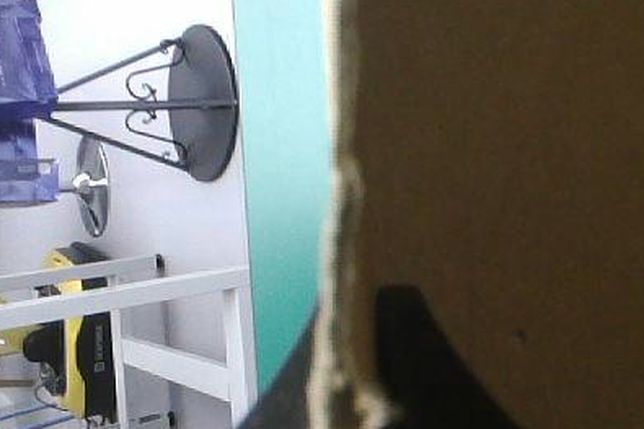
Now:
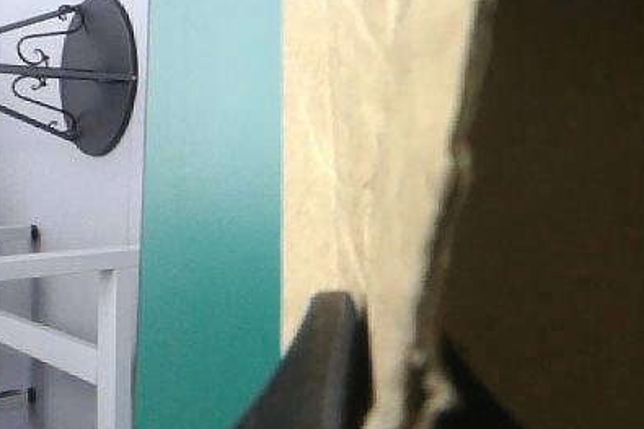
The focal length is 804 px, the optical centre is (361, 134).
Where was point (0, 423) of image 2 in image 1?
out of view
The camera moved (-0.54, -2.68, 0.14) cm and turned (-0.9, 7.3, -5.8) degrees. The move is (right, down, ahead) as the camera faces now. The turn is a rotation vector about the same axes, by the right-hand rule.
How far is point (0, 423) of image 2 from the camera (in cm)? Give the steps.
Match in image 1: out of view, so can't triangulate
Depth ~ 307.2 cm
